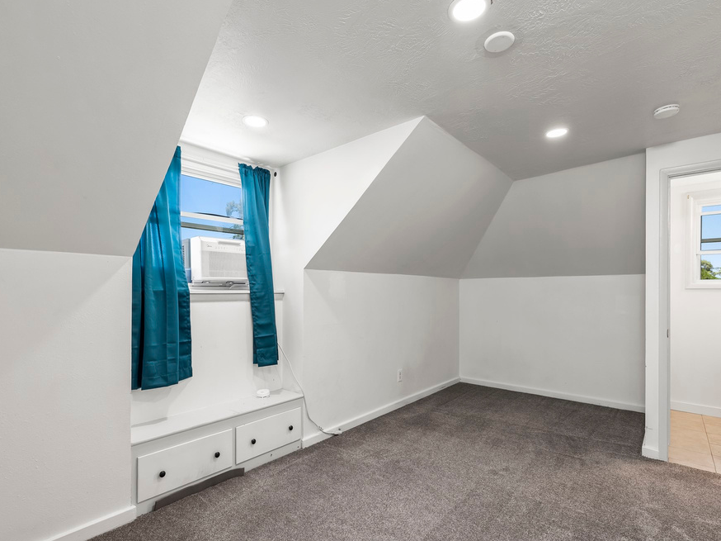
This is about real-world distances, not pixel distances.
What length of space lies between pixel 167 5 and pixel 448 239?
3045mm

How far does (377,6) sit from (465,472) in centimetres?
258

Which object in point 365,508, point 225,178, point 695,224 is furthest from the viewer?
point 695,224

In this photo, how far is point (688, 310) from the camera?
3.63 meters

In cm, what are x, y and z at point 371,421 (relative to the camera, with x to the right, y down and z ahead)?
(10, 137, 345)

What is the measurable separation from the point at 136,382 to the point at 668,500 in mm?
3153

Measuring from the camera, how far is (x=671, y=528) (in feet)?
5.97

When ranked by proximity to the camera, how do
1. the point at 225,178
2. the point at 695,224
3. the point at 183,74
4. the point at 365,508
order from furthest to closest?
the point at 695,224
the point at 225,178
the point at 365,508
the point at 183,74

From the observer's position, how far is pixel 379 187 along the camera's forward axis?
278 centimetres

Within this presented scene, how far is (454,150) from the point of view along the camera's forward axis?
2920 mm

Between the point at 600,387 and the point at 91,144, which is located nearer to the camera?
the point at 91,144

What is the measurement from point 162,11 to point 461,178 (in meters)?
2.40

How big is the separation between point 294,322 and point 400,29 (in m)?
2.13

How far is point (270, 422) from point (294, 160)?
2.02 meters

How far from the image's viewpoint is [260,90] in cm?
213

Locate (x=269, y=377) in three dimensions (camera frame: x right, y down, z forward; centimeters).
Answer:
(-74, 88, 313)

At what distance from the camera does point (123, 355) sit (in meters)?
2.02

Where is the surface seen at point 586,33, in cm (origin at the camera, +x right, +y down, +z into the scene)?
(96, -100, 167)

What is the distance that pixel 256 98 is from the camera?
221 cm

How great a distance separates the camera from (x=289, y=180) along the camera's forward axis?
326cm

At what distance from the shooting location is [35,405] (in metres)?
1.75
